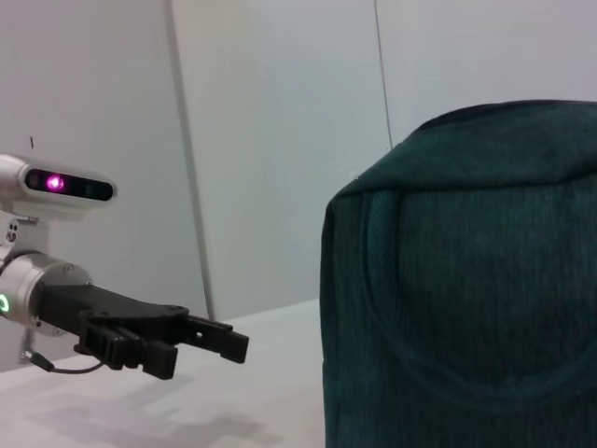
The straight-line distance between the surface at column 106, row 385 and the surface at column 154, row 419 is 0.1 metres.
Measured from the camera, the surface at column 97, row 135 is 1.3 metres away.
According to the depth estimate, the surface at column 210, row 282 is 1.3 metres from the camera.
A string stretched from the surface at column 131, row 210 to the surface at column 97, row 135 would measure 0.2 metres.
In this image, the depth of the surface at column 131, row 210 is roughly 1.3 metres.
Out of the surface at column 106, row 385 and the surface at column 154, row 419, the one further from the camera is the surface at column 106, row 385.
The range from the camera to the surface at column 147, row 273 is 1.3 metres.
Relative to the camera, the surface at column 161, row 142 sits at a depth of 1.3 metres.
